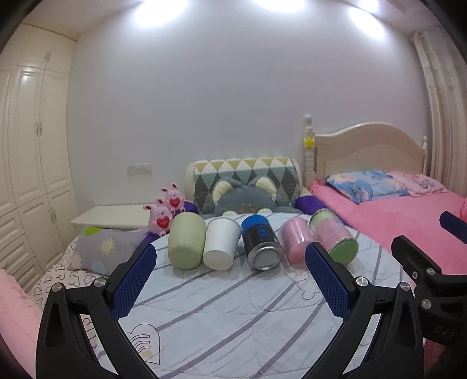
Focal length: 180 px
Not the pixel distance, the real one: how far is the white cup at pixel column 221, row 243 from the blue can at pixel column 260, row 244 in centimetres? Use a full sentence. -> The white cup at pixel column 221, row 243 and the blue can at pixel column 260, row 244 sit about 6.6 cm from each other.
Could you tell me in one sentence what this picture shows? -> A black gripper reaches toward a row of can-shaped objects on a pale surface, in a bedroom-like scene with tall cupboards on the left and a bed on the right.
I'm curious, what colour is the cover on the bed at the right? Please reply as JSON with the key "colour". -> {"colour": "pink"}
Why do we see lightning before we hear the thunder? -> Light travels faster than sound
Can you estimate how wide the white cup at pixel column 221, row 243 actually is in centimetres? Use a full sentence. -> Edge to edge, the white cup at pixel column 221, row 243 spans 5.6 cm.
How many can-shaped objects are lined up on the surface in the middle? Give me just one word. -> Five
